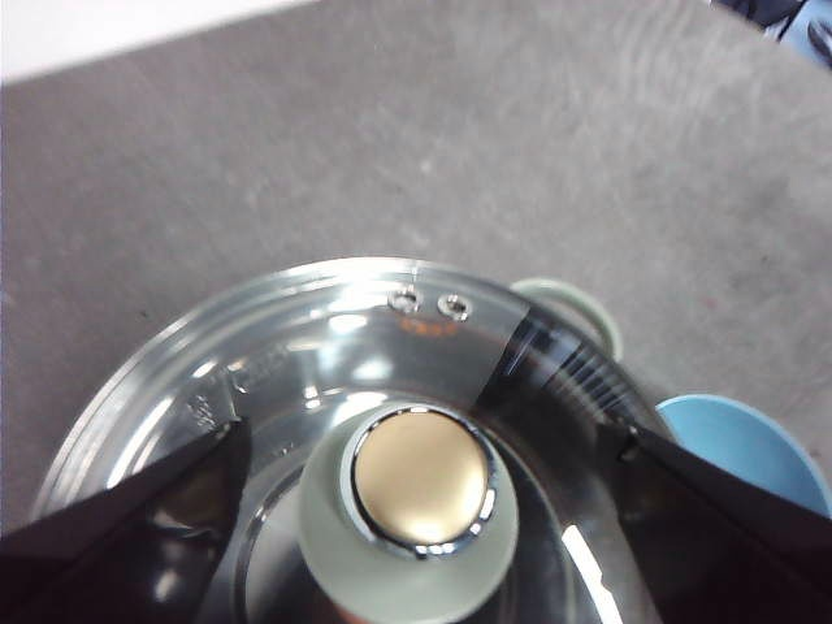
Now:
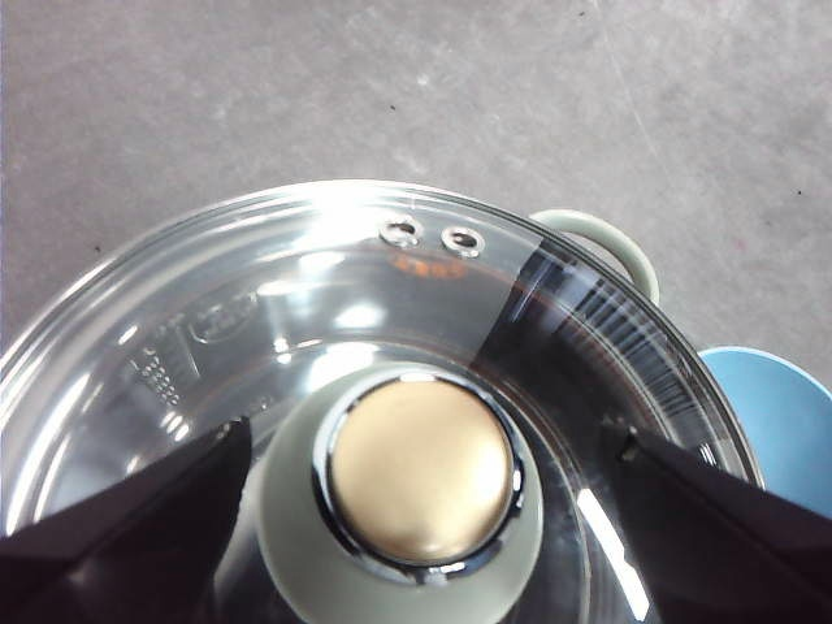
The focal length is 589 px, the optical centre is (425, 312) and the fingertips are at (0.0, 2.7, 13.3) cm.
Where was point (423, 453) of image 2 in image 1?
[422, 464]
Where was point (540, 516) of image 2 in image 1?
[513, 520]
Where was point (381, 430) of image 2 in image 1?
[392, 446]
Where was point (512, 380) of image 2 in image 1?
[506, 426]
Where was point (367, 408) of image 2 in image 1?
[382, 430]
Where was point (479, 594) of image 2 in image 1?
[464, 575]
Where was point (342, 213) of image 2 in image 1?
[357, 285]
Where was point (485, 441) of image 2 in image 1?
[469, 458]
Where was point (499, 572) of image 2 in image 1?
[480, 557]
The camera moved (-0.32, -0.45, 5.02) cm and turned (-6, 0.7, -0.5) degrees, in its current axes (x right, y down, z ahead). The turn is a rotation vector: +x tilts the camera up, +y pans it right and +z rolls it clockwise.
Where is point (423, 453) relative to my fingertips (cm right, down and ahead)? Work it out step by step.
Same point in image 1: (422, 464)
Lens distortion: small
With the camera's turn undone = (422, 464) rotated by (6, -0.7, 0.5) degrees = (414, 400)
Disparity in y = 400 - 453 = -53 px
Pixels from centre = 400 - 312 = 88 px
Depth = (focal length * move down - pixels from centre * move ahead) / disparity = (589 * (-0.45) - 88 * 5.02) / (-53) = (-265.05 - 441.76) / (-53) = -706.81 / (-53) = 13.3 cm
Right of the camera = (x - centre x) * depth / focal length = (423 - 425) * 13.3 / 589 = 0.0 cm
Down from the camera = (y - centre y) * depth / focal length = (453 - 312) * 13.3 / 589 = 3.2 cm
Offset = (right, down, depth) - fingertips = (0.0, 3.2, 13.3) - (0.0, 2.7, 13.3) = (0.0, 0.5, 0.0) cm
If I closed now, would that point be between the fingertips? yes
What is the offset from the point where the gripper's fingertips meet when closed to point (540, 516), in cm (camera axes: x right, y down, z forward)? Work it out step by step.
Same point in image 1: (513, 520)
Lens distortion: small
With the camera's turn undone = (513, 520) rotated by (6, -0.7, 0.5) degrees = (502, 453)
Disparity in y = 453 - 516 = -63 px
Pixels from centre = 453 - 312 = 141 px
Depth = (focal length * move down - pixels from centre * move ahead) / disparity = (589 * (-0.45) - 141 * 5.02) / (-63) = (-265.05 - 707.82) / (-63) = -972.87 / (-63) = 15.4 cm
Right of the camera = (x - centre x) * depth / focal length = (540 - 425) * 15.4 / 589 = 3.0 cm
Down from the camera = (y - centre y) * depth / focal length = (516 - 312) * 15.4 / 589 = 5.3 cm
Offset = (right, down, depth) - fingertips = (3.0, 5.3, 15.4) - (0.0, 2.7, 13.3) = (3.0, 2.6, 2.1) cm
If I closed now, would that point be between the fingertips? no
